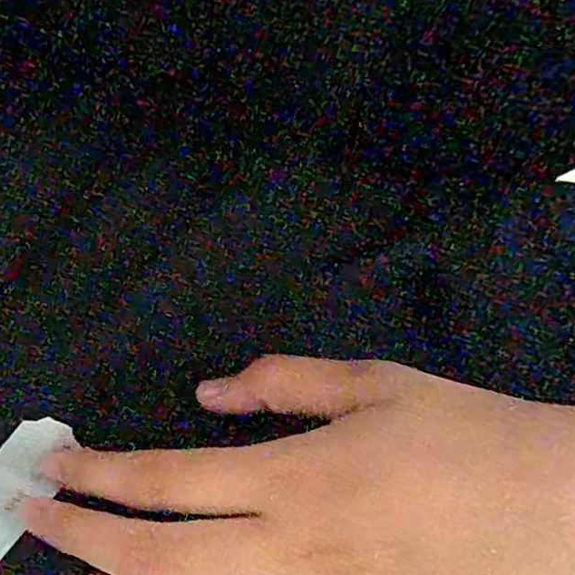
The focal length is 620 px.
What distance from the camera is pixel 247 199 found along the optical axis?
1.039ft

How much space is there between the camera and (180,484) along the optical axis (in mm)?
168

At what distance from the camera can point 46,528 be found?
0.177 m

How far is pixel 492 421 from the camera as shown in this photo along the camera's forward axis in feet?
0.610

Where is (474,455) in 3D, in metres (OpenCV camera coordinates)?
(0.049, 0.047, 0.180)

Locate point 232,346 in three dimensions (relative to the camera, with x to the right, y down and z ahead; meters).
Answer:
(-0.028, 0.030, 0.295)

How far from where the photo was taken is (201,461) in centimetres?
17.0

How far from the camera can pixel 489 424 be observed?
18.5 cm

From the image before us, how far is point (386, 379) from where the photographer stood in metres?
0.190

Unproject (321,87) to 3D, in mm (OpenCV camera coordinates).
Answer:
(13, -93, 314)

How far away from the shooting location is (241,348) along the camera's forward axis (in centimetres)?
29.2

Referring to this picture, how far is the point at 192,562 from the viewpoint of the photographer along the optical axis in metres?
0.162
